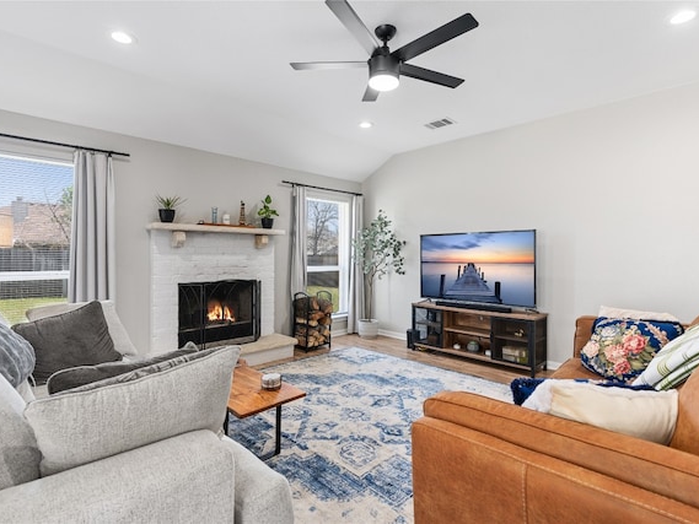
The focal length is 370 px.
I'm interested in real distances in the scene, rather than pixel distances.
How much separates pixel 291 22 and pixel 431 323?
11.7 ft

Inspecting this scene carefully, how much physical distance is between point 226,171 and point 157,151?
0.77 metres

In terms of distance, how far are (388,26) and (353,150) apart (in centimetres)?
272

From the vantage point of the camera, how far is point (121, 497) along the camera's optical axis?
0.84 m

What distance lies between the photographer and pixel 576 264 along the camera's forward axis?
3848 millimetres

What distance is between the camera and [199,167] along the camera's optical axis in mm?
4279

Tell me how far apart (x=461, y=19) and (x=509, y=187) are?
2825mm

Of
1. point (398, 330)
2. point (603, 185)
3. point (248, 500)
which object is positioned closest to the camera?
point (248, 500)

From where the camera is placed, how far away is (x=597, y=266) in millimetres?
3712

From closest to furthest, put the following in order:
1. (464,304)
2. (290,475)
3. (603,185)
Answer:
(290,475)
(603,185)
(464,304)

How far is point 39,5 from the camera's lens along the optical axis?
233cm

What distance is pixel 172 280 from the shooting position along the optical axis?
13.2ft

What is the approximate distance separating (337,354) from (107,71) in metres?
3.63

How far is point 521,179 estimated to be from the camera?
4.24 meters

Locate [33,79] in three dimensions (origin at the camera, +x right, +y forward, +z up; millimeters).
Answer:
(-2492, 2978, 1447)

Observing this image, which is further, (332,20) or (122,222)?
(122,222)

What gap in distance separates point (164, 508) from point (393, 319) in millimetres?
4835

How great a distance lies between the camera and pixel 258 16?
7.79 feet

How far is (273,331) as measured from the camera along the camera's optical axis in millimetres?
4813

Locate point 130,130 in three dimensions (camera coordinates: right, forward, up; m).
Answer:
(-2.18, 3.74, 1.31)

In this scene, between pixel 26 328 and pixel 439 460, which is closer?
pixel 439 460

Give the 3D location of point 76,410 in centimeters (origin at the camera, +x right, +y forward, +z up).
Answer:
(-64, 88, -35)

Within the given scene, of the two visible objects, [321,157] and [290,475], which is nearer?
[290,475]
